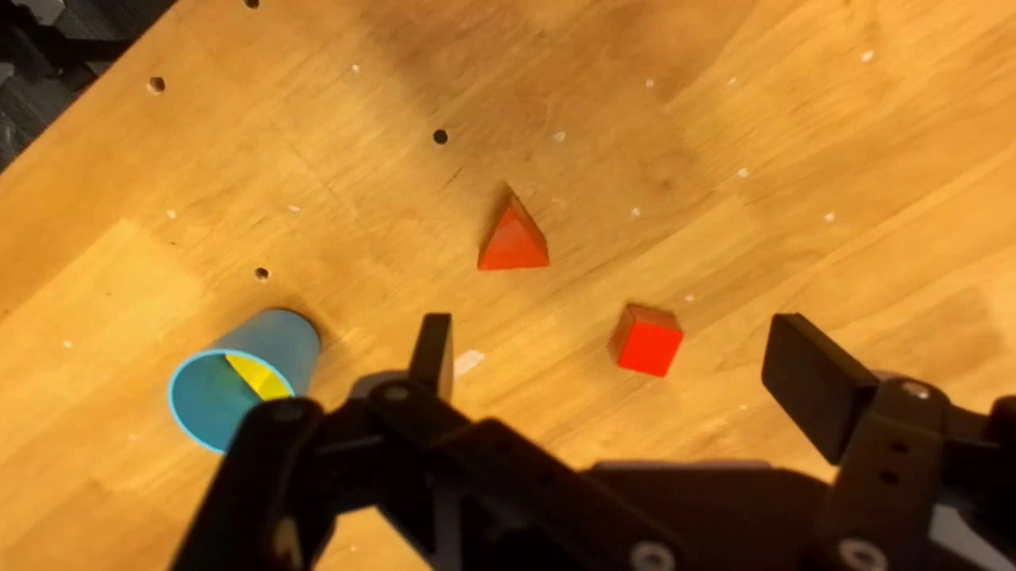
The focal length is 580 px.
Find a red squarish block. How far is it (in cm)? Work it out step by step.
Position in the image: (651, 347)
Endpoints: (638, 372), (654, 307)
Size in pixels = √((654 − 638)² + (372 − 307)²) = 67 px
Physical size ≈ 5.0 cm
Depth = focal length × physical size / size in pixels = 580 × 5.0 / 67 = 43.3 cm
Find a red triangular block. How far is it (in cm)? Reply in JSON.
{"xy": [513, 242], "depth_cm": 38.1}
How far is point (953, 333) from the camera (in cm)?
45.2
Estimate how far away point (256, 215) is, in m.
0.415
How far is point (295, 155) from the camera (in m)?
0.399
